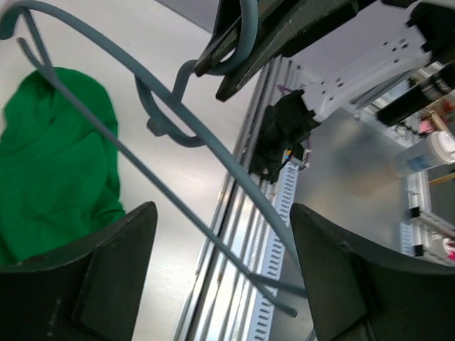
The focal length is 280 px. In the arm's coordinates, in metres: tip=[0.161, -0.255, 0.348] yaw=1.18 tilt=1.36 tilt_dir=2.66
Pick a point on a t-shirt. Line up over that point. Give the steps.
T-shirt: pixel (50, 163)
Where the gripper would land: (135, 275)
Error right in the picture ≈ -0.149 m
Error up in the picture ≈ 0.140 m
Picture right, in the arm's axes = (cos(yaw), sin(yaw)) = (cos(1.18), sin(1.18)) = (0.381, 0.925)
Picture up, in the arm's axes = (-sin(yaw), cos(yaw)) = (-0.925, 0.381)
Move = error right · picture right + error up · picture up = -0.149 · (0.381, 0.925) + 0.140 · (-0.925, 0.381) = (-0.186, -0.084) m
Target = tip + move = (0.161, -0.255) + (-0.186, -0.084) = (-0.025, -0.339) m
Length of the move = √((-0.186)² + (-0.084)²) = 0.204 m
Lined up already (within 0.02 m)? 0.204 ≥ 0.02, so no
